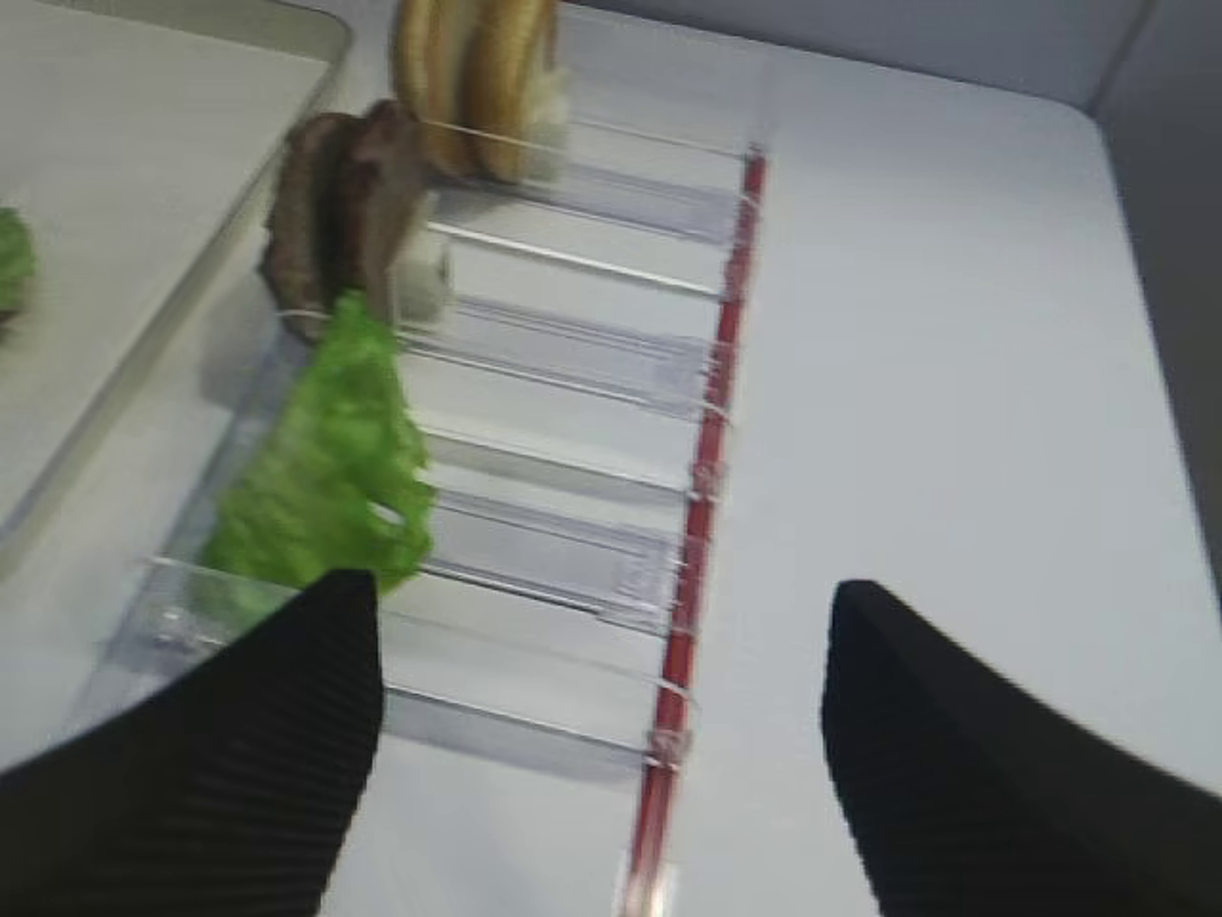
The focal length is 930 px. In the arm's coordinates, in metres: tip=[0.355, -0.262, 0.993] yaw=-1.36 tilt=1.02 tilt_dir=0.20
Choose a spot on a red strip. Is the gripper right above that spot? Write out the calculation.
Red strip: at (659, 784)
Spot straight below the gripper: (594, 909)
Gap right in the image ≈ 0.021 m
Gap up in the image ≈ 0.036 m
Image right, in the arm's axes = (cos(yaw), sin(yaw)) = (cos(-1.36), sin(-1.36)) = (0.209, -0.978)
Image up, in the arm's axes = (-sin(yaw), cos(yaw)) = (0.978, 0.209)
Move = gap right · image right + gap up · image up = 0.021 · (0.209, -0.978) + 0.036 · (0.978, 0.209) = (0.040, -0.013) m
Goal = tip + move = (0.355, -0.262) + (0.040, -0.013) = (0.395, -0.275) m
Distance to move = √(0.040² + (-0.013)²) = 0.042 m
Lined up (within 0.02 m)? 0.042 ≥ 0.02, so no
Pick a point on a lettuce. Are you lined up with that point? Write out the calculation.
Lettuce: at (329, 497)
Spot straight below the gripper: (594, 909)
Gap right in the image ≈ -0.084 m
Gap up in the image ≈ 0.104 m
Image right, in the arm's axes = (cos(yaw), sin(yaw)) = (cos(-1.36), sin(-1.36)) = (0.209, -0.978)
Image up, in the arm's axes = (-sin(yaw), cos(yaw)) = (0.978, 0.209)
Move = gap right · image right + gap up · image up = -0.084 · (0.209, -0.978) + 0.104 · (0.978, 0.209) = (0.084, 0.104) m
Goal = tip + move = (0.355, -0.262) + (0.084, 0.104) = (0.439, -0.158) m
Distance to move = √(0.084² + 0.104²) = 0.134 m
Lined up (within 0.02 m)? 0.134 ≥ 0.02, so no
